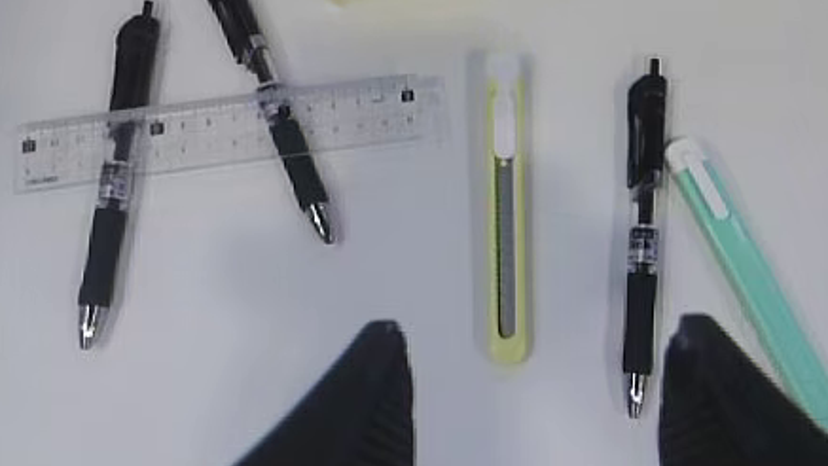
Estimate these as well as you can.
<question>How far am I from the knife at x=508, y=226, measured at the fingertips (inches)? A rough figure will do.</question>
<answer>10</answer>
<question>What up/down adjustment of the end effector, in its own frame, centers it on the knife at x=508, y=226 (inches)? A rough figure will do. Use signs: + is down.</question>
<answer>4</answer>
